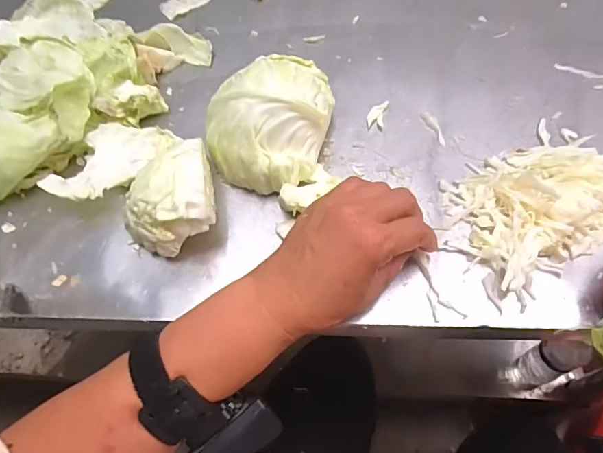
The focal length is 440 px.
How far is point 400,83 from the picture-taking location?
1.498 ft

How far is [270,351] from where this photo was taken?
278 millimetres

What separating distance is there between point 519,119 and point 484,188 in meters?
0.11

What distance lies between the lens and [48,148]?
15.20 inches

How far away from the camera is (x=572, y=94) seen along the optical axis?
16.89 inches

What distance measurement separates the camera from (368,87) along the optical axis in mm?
457

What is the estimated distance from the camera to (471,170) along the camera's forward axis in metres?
0.39

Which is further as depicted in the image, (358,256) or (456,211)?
(456,211)

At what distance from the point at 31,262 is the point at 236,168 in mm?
182

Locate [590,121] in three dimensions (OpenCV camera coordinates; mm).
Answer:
(266, -97, 408)

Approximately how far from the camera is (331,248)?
0.28 metres

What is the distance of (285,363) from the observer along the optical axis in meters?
0.64

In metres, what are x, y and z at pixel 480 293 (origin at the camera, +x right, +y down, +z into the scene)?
(0.132, 0.049, 0.325)

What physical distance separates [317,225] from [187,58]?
316mm

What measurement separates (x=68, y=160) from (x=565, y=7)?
1.839 ft

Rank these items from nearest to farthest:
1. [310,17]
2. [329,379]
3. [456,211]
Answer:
[456,211]
[310,17]
[329,379]

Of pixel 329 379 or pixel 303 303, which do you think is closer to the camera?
pixel 303 303

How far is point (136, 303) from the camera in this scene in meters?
0.34

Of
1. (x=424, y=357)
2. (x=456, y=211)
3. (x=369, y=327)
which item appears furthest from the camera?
(x=424, y=357)

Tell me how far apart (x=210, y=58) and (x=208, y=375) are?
36.7 centimetres

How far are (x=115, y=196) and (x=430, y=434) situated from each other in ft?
3.00

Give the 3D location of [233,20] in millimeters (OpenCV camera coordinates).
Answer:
(-85, -255, 548)

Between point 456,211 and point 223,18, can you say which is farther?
point 223,18
